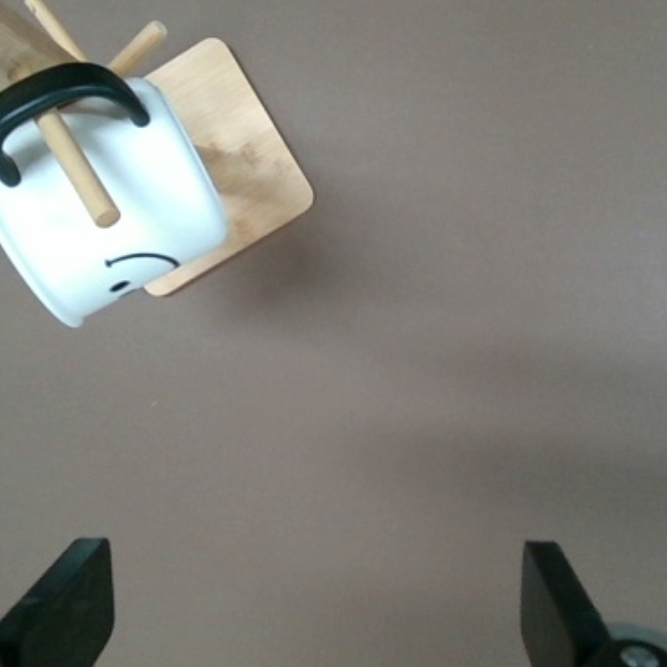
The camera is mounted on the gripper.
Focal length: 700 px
how much further forward from the jaw tips to the cup located at [78, 266]
In inches, please.
6 in from the fingertips.
Measure the sideways offset of the cup located at [78, 266] from the jaws. In inches, please.
4 in left to line up with the cup located at [78, 266].
Does pointing the jaws straight at the cup located at [78, 266] require an upward or a downward shift in the gripper camera image?
It's up.
